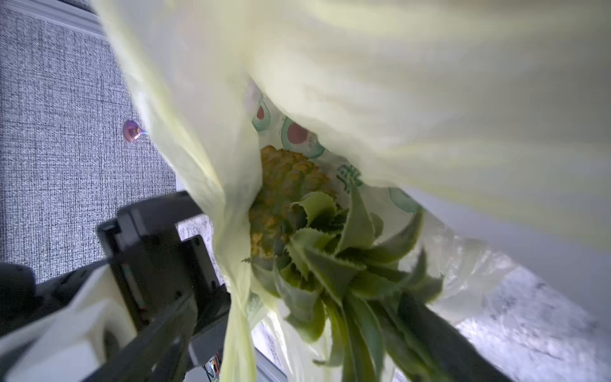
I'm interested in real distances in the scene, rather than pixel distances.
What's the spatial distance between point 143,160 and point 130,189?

Around 0.092 m.

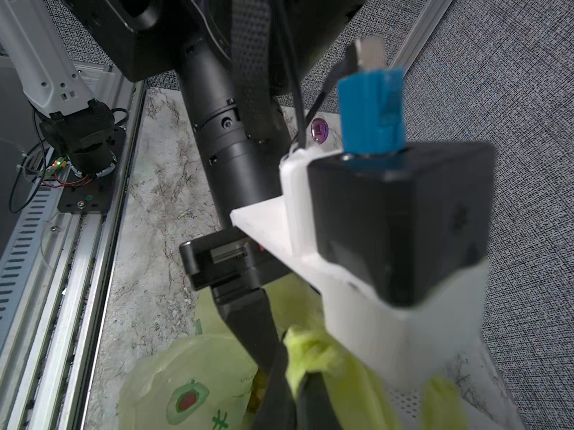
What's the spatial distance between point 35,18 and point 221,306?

Around 0.387 m.

